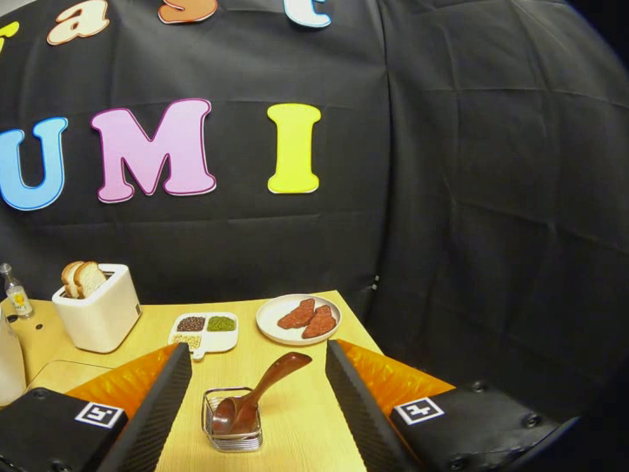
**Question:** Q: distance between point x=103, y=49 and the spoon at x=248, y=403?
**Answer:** about 1037 millimeters

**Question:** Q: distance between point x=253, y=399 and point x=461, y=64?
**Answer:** about 1065 millimeters

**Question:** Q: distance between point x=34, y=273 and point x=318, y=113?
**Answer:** about 1118 millimeters

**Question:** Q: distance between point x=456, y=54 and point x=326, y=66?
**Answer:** about 461 millimeters

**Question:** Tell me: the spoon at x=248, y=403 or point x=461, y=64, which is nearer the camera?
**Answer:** the spoon at x=248, y=403

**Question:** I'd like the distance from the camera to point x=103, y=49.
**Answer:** about 458 millimeters

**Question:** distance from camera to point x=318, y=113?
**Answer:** about 796 millimeters

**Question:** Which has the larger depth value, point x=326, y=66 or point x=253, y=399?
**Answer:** point x=326, y=66

